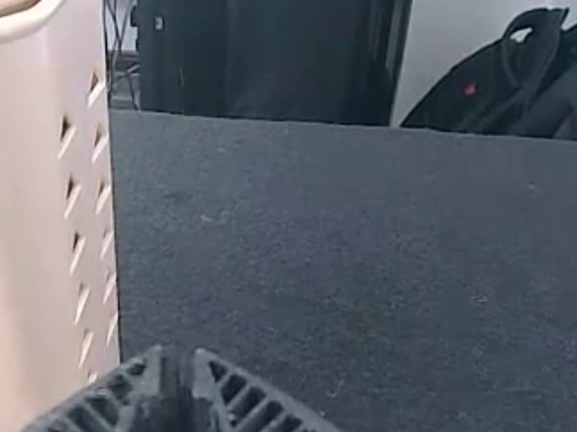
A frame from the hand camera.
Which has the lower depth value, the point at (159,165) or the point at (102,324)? the point at (102,324)
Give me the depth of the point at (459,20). 182.3cm
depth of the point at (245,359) 29.9cm
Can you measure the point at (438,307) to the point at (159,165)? 16.9cm
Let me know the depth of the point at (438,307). 33.2cm
